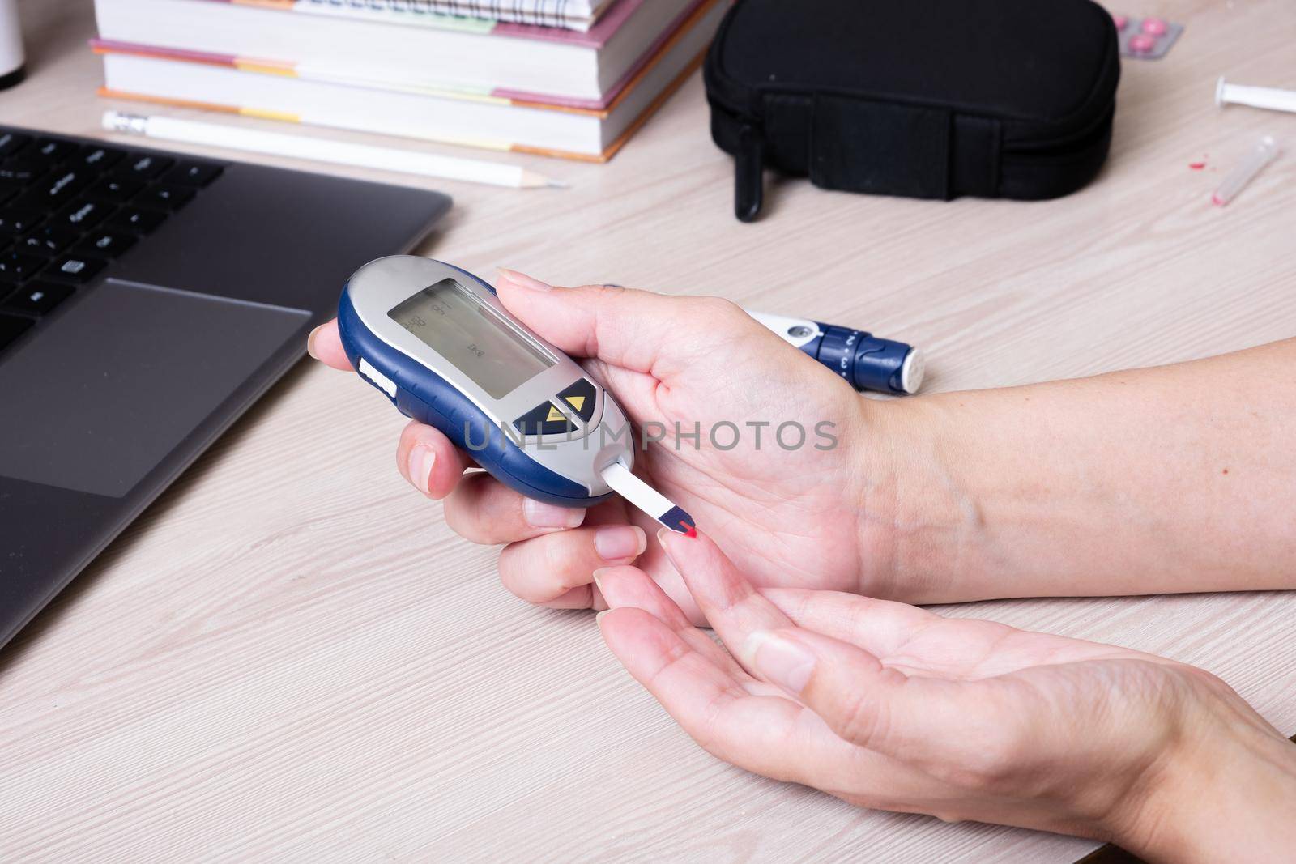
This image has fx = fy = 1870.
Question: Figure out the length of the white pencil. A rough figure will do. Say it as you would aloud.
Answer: One hundred eighty-three millimetres

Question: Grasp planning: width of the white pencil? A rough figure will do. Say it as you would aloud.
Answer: Eight millimetres

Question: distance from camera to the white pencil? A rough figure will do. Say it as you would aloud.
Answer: Seven hundred thirty-nine millimetres

